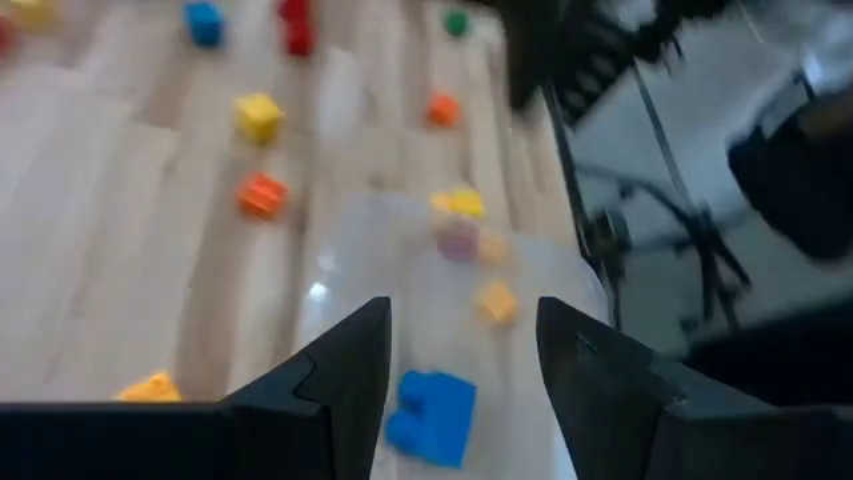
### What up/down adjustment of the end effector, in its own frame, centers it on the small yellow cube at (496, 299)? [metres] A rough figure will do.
down 0.14 m

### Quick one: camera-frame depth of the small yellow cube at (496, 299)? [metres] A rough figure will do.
0.42 m

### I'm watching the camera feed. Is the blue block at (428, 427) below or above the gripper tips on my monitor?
below

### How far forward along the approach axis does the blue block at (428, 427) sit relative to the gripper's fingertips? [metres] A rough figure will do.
0.16 m

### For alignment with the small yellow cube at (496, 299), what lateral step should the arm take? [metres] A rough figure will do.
right 0.05 m

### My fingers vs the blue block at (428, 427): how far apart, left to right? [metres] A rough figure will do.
left 0.01 m

